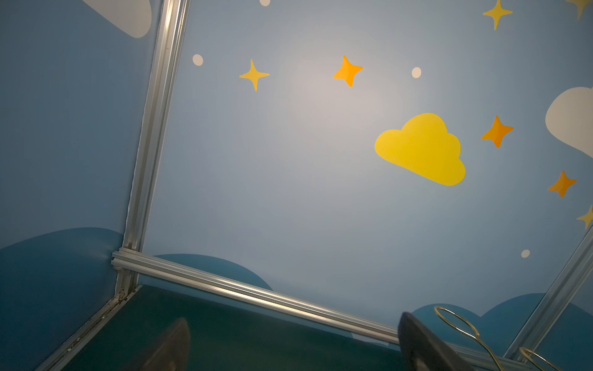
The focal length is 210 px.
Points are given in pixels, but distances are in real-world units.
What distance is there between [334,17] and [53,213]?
0.590 metres

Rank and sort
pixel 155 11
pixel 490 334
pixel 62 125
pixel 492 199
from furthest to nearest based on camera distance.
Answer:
pixel 490 334
pixel 492 199
pixel 155 11
pixel 62 125

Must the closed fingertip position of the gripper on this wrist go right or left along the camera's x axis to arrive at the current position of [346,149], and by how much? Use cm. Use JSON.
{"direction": "right", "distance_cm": 12.8}

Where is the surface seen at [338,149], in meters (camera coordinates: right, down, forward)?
(0.109, -0.123, 0.488)

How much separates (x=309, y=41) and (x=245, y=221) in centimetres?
39.5

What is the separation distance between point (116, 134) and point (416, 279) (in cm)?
79.0

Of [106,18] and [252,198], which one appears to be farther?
[252,198]

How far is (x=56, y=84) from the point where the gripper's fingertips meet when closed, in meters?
0.412

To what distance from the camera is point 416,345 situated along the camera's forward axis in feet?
0.253

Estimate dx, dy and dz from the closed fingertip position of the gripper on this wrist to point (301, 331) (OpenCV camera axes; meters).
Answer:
(0.026, 0.266, 0.474)

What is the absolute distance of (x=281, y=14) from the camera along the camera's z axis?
1.374 feet

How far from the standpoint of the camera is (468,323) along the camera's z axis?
25.59 inches

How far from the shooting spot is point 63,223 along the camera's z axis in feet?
1.118

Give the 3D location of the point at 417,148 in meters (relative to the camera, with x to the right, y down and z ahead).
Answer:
(0.302, -0.128, 0.501)

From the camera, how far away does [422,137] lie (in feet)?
1.623

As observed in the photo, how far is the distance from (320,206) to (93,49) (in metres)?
0.473

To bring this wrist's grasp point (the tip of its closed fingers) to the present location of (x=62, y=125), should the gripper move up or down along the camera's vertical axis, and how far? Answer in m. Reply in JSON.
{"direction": "up", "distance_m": 0.160}

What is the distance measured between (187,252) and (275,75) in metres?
0.444

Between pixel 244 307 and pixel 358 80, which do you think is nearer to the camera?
pixel 358 80

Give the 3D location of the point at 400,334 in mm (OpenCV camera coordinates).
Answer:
(46, 51, 89)

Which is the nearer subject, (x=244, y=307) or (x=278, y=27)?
(x=278, y=27)

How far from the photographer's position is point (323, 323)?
21.66 inches

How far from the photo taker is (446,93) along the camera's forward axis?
47.2 centimetres

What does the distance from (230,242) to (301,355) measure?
0.309 meters

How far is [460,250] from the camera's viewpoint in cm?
58.5

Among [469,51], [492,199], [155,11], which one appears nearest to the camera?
[155,11]

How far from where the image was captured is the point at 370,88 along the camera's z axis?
458 mm
